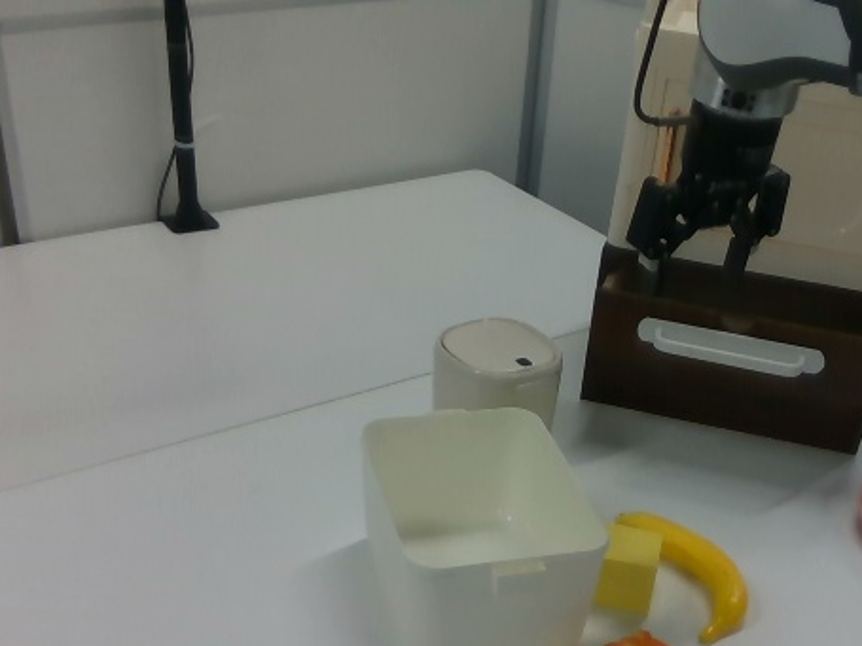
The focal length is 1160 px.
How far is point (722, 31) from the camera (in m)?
0.758
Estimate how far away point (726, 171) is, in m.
0.931
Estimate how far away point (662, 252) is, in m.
0.976
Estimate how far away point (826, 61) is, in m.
0.718
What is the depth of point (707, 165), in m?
0.935
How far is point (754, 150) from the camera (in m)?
0.924
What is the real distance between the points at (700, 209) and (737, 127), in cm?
7.8
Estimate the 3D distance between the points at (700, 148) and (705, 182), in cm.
3.2
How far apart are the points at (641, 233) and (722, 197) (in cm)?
7.5
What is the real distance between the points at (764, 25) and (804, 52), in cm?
3.2
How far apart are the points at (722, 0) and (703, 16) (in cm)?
2.2
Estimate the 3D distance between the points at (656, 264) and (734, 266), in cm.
9.7
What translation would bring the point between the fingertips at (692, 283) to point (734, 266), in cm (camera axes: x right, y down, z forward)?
4.0, -1.7, 1.1
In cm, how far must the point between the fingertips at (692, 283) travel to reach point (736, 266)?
4.5
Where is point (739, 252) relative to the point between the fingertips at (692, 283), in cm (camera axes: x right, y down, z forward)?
4.3, -2.7, 0.1
